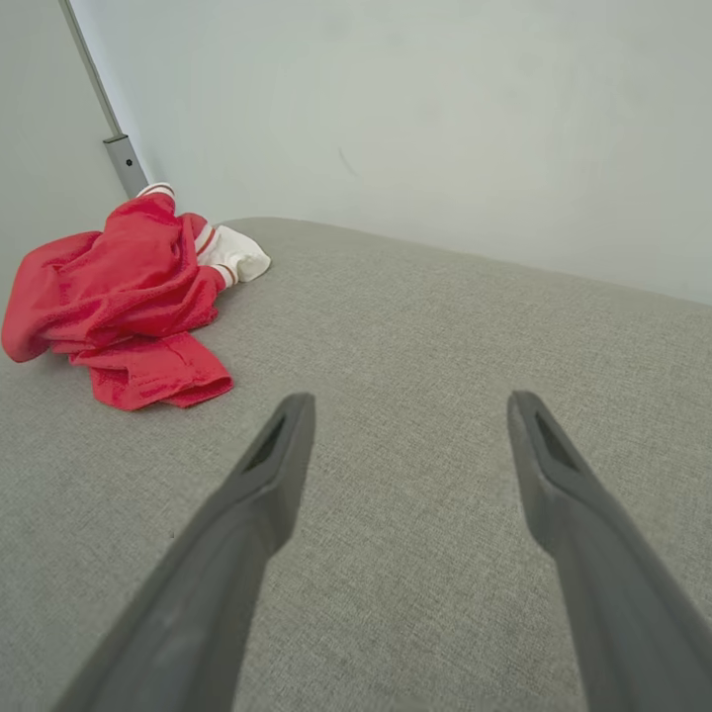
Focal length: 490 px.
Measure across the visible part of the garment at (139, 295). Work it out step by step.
True span ≈ 14.7 cm
Edges: (23, 261), (215, 317)
Span in the image = √((215 − 23)² + (317 − 261)²) = 200 px
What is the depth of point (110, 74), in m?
0.834
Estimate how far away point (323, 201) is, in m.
0.722
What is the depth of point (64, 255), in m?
0.360
